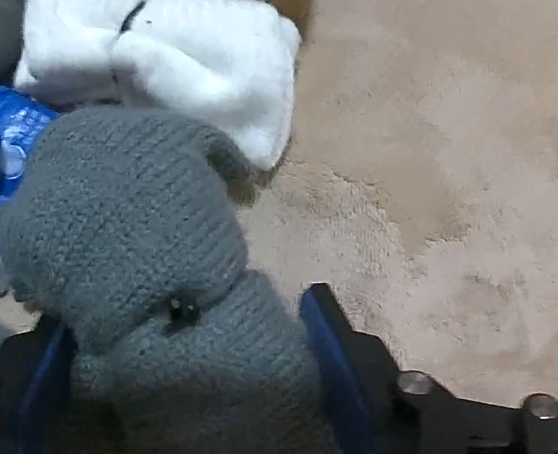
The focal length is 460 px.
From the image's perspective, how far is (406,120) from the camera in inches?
5.79

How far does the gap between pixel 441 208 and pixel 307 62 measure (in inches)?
2.62

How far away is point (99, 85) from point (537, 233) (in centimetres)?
14.4

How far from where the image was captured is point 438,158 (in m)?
0.14

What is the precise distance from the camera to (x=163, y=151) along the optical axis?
9.0cm

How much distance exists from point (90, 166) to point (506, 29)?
18.2cm

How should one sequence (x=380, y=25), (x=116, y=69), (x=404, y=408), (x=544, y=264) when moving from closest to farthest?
(x=404, y=408) < (x=116, y=69) < (x=544, y=264) < (x=380, y=25)

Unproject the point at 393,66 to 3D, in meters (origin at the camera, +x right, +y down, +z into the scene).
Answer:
(0.043, -0.056, 0.156)

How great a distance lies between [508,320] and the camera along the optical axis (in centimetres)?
12.8

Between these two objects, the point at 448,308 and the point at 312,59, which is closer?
the point at 448,308

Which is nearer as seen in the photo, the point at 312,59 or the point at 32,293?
the point at 32,293

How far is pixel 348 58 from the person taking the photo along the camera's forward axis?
6.12 inches

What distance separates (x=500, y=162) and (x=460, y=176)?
19 millimetres

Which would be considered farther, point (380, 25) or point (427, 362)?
point (380, 25)

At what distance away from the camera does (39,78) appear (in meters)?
0.11

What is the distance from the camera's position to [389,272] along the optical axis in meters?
0.13

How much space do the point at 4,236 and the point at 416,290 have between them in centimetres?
10.8

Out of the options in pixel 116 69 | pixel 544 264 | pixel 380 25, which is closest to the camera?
pixel 116 69

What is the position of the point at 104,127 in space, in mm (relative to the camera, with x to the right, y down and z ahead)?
(-37, -21, 92)

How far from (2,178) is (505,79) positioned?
17.9 centimetres

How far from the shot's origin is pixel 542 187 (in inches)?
5.63

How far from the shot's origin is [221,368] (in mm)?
82

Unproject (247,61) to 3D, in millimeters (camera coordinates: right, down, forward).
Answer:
(-7, -42, 113)
